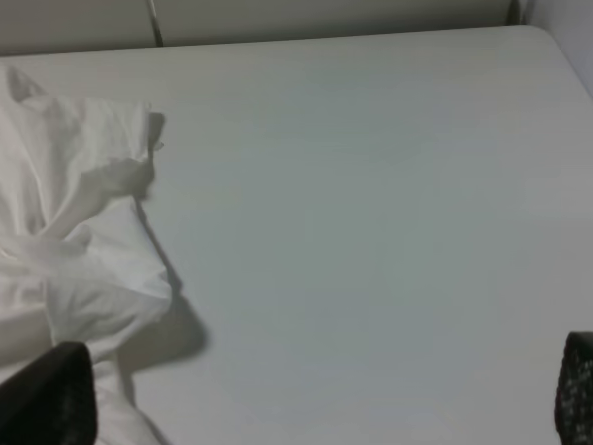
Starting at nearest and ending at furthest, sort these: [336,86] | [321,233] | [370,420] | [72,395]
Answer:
[72,395]
[370,420]
[321,233]
[336,86]

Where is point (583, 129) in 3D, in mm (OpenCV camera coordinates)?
(270, -87, 574)

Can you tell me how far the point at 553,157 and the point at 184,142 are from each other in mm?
338

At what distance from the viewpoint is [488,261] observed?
470mm

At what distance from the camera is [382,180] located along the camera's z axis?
0.534 meters

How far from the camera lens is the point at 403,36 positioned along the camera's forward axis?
693 millimetres

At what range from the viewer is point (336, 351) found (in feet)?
1.378

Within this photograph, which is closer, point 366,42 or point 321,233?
point 321,233

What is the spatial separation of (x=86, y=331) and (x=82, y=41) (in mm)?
440

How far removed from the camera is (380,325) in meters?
0.433

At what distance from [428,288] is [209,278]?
0.166 meters

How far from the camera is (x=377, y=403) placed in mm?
394

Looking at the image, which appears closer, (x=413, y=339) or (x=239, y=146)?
(x=413, y=339)

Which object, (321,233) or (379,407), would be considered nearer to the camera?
(379,407)

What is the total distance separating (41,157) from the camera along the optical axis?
54.9 cm

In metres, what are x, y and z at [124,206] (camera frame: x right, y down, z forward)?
(-0.143, -0.013, 0.510)

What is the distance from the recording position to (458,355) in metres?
0.416

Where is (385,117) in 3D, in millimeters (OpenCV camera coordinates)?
(87, -103, 594)

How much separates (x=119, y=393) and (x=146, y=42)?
1.525 feet

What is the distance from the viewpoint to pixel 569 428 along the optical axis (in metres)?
0.124

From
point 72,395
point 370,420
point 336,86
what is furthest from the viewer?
point 336,86

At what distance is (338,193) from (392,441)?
0.719 ft

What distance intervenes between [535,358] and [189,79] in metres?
0.435
